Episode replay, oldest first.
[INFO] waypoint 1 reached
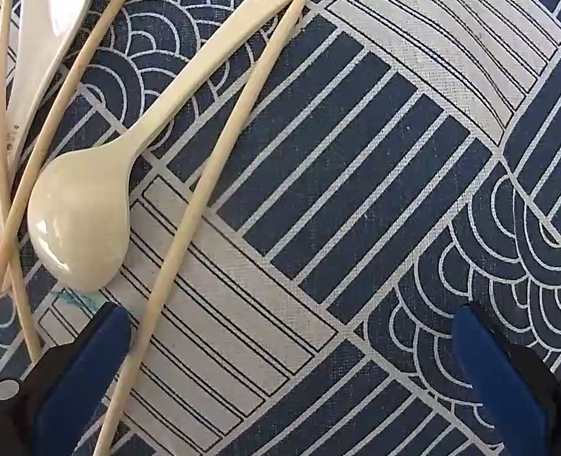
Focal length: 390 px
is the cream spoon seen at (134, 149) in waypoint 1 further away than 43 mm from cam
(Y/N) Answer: Y
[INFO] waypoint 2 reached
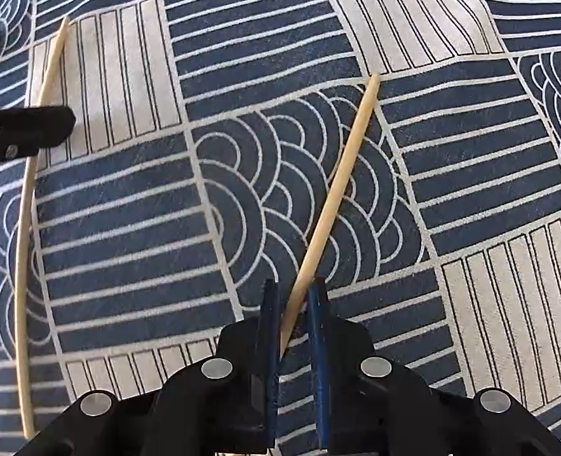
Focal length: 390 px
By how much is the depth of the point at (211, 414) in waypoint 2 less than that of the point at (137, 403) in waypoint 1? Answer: 42 mm
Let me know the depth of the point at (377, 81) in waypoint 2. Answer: Around 142 mm
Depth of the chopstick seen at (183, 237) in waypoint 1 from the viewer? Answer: Around 113 mm
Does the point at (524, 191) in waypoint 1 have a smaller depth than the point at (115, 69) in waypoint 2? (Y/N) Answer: Y
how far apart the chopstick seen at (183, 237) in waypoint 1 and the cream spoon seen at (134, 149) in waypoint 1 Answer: Around 30 mm
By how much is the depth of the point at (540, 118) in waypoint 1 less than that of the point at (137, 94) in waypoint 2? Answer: 33 mm
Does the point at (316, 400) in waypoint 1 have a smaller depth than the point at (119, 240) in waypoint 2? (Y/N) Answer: Y
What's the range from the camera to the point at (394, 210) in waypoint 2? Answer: Around 134 mm
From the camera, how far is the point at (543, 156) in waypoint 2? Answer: Around 134 mm
